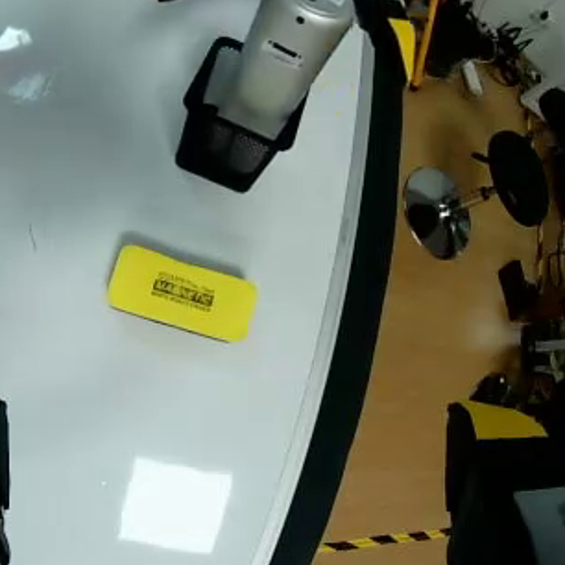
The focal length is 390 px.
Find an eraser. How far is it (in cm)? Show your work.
Pixel: (183, 292)
Edges: (111, 272), (251, 317)
Apparent size = √((251 − 111)² + (317 − 272)²) = 147 px
Real size ≈ 11.1 cm
Depth = focal length × real size ÷ apparent size = 390 × 11.1 ÷ 147 = 29.4 cm
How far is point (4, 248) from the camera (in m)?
0.287
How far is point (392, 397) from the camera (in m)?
1.173
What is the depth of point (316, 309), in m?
0.338
